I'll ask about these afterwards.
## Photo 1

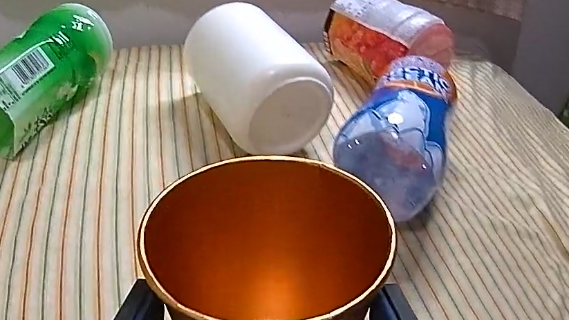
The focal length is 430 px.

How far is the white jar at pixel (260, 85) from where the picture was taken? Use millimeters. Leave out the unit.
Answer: 231
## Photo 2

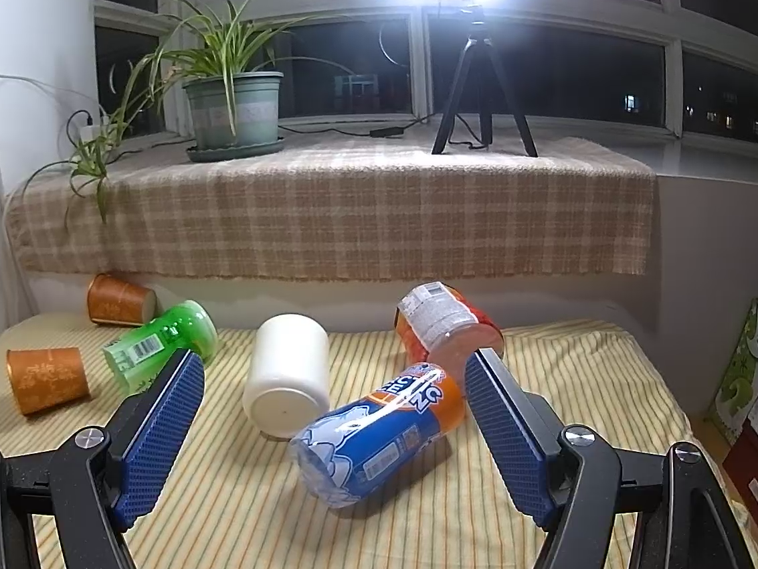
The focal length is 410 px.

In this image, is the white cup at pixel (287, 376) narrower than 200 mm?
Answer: yep
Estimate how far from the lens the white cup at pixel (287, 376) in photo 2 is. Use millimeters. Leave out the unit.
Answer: 305
